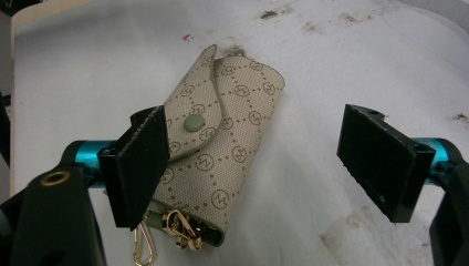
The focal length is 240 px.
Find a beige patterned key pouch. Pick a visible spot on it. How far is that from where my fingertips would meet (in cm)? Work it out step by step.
Where the fingertips would meet: at (253, 151), depth ≈ 11.2 cm
Beige patterned key pouch: at (220, 102), depth ≈ 12.9 cm
Ahead = object depth - fingertip depth = 12.9 - 11.2 = 1.7 cm
Right of the fingertips ≈ -1.6 cm
Down from the fingertips ≈ -2.5 cm
Distance = sqrt(ahead^2 + right^2 + down^2) = sqrt(1.7^2 + (-1.6)^2 + (-2.5)^2) = 3.4 cm
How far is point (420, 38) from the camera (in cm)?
19.0
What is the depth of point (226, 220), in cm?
11.1
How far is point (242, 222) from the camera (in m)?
0.121
